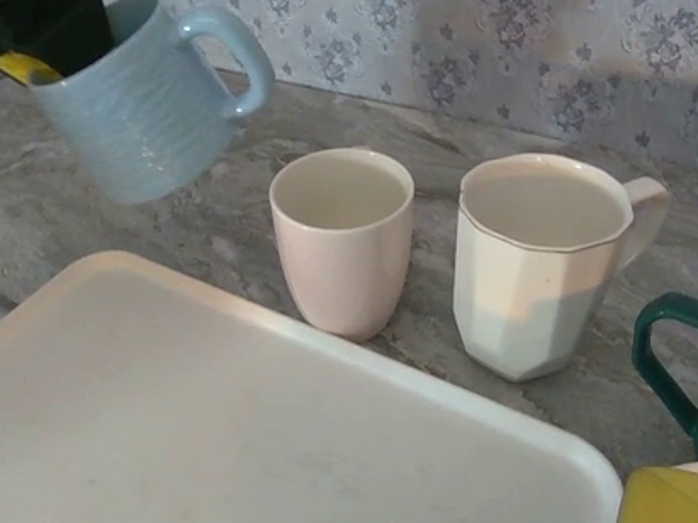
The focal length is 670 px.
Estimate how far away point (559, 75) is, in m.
0.548
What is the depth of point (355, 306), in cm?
38.8
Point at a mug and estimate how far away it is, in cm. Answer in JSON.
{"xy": [150, 102], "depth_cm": 35.4}
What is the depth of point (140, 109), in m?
0.353
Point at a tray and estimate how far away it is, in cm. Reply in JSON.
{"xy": [167, 493], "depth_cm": 34.9}
